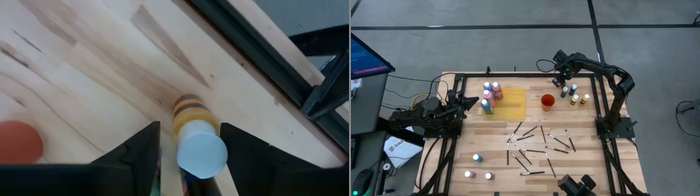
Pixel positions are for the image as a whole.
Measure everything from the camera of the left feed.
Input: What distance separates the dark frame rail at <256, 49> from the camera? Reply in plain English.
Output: The distance between the lens and the dark frame rail at <256, 49> is 17.4 cm.
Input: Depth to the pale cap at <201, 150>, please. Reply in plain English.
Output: The distance from the camera to the pale cap at <201, 150> is 9.0 cm.
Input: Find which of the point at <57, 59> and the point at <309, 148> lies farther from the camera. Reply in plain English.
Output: Between the point at <57, 59> and the point at <309, 148>, the more distant from the lens is the point at <309, 148>.
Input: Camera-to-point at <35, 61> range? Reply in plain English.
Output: The camera's distance to the point at <35, 61> comes out to 17.4 cm.
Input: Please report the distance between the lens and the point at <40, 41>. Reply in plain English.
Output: The scene depth at the point at <40, 41> is 17.1 cm.
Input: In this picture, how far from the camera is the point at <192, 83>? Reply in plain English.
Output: Relative to the camera, the point at <192, 83> sits at a depth of 19.0 cm.
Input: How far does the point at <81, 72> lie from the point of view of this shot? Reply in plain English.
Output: In camera coordinates, the point at <81, 72> has a depth of 18.0 cm.
